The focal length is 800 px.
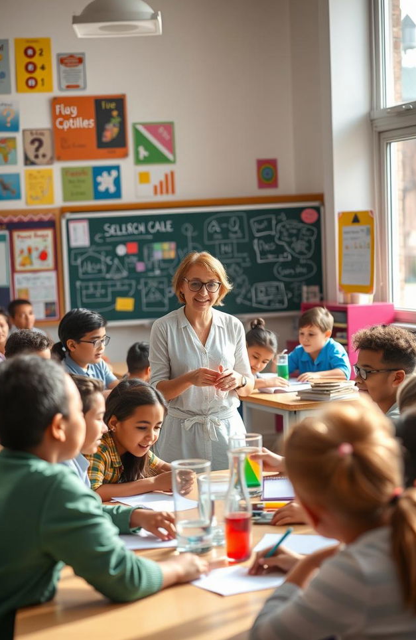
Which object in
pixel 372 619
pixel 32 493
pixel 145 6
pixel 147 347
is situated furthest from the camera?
pixel 147 347

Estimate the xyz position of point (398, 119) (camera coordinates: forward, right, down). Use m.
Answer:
(5.74, 1.36, -1.43)

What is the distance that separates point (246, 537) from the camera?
1802mm

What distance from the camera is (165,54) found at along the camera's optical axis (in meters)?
6.44

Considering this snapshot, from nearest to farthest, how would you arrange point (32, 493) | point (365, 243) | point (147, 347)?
1. point (32, 493)
2. point (147, 347)
3. point (365, 243)

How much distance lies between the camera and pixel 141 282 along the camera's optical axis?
21.0 ft

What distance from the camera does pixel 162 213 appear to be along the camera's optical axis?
636 centimetres

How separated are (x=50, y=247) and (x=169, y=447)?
3242 mm

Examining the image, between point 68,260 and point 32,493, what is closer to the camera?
point 32,493

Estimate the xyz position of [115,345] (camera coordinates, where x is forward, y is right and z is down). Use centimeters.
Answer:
(646, -75, 21)

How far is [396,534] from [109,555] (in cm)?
62

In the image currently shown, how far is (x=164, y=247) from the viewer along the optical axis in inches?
252

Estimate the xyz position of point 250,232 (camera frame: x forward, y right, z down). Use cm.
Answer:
(654, 35, -71)

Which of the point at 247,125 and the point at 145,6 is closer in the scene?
the point at 145,6

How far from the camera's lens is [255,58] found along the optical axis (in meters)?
6.61

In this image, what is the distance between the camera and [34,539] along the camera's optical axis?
1519mm

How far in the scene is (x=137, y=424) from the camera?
2.45m

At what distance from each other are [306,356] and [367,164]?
1.74 metres

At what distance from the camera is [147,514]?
2.02 metres

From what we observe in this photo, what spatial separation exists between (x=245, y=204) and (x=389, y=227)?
1190mm

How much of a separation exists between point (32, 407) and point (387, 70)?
5.13 m

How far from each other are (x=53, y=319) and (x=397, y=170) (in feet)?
9.38

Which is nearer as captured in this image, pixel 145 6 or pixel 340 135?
pixel 145 6
